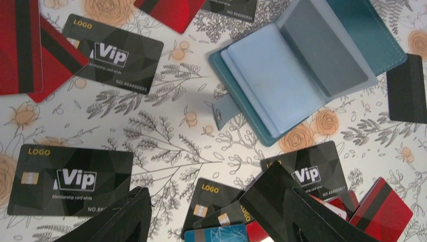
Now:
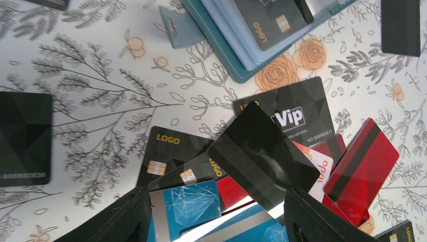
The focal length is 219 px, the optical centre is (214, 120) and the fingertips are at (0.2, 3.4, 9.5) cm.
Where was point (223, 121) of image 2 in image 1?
[252, 176]
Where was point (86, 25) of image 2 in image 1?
[158, 104]
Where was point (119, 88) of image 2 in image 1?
[177, 149]
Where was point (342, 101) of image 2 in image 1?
[354, 162]
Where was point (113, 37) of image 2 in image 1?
[176, 112]
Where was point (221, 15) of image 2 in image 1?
[253, 94]
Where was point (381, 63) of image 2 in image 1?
[390, 129]
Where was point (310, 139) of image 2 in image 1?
[325, 194]
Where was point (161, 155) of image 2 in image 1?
[204, 200]
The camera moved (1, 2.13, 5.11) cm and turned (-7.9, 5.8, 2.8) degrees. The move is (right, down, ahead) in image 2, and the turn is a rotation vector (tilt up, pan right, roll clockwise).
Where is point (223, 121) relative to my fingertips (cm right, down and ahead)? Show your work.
Same point in image 1: (252, 176)
Lens distortion: small
With the camera's turn undone = (252, 176) rotated by (7.9, -5.8, -2.8) degrees = (231, 143)
Disparity in y = 143 − 121 = 22 px
Pixels from centre = 143 − 120 = 23 px
Depth = (focal length × move down − pixels from centre × move ahead) ÷ disparity = (219 × 2.13 − 23 × 5.11) ÷ 22 = (466.47 − 117.53) ÷ 22 = 348.94 ÷ 22 = 15.9 cm
Right of the camera = (x − centre x) × depth ÷ focal length = (223 − 214) × 15.9 ÷ 219 = 0.7 cm
Down from the camera = (y − centre y) × depth ÷ focal length = (121 − 120) × 15.9 ÷ 219 = 0.1 cm
From the fingertips = (right, down, depth) − fingertips = (0.7, 0.1, 15.9) − (0.2, 3.4, 9.5) = (0.5, -3.3, 6.4) cm
Is that point where the fingertips would close? no
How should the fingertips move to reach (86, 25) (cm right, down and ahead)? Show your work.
Same point in image 1: (158, 104)
Lens distortion: small
With the camera's turn undone = (158, 104) rotated by (7.9, -5.8, -2.8) degrees = (131, 76)
Disparity in y = 76 − 25 = 51 px
Pixels from centre = 76 − 120 = -44 px
Depth = (focal length × move down − pixels from centre × move ahead) ÷ disparity = (219 × 2.13 − (-44) × 5.11) ÷ 51 = (466.47 − (-224.84)) ÷ 51 = 691.31 ÷ 51 = 13.6 cm
Right of the camera = (x − centre x) × depth ÷ focal length = (86 − 214) × 13.6 ÷ 219 = -7.9 cm
Down from the camera = (y − centre y) × depth ÷ focal length = (25 − 120) × 13.6 ÷ 219 = -5.9 cm
From the fingertips = (right, down, depth) − fingertips = (-7.9, -5.9, 13.6) − (0.2, 3.4, 9.5) = (-8.1, -9.3, 4.1) cm
Is that point where the fingertips would close? no
